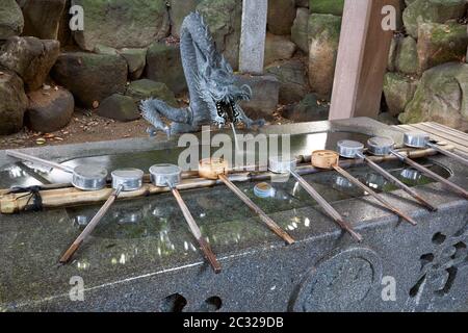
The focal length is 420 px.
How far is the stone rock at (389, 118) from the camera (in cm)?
643.8
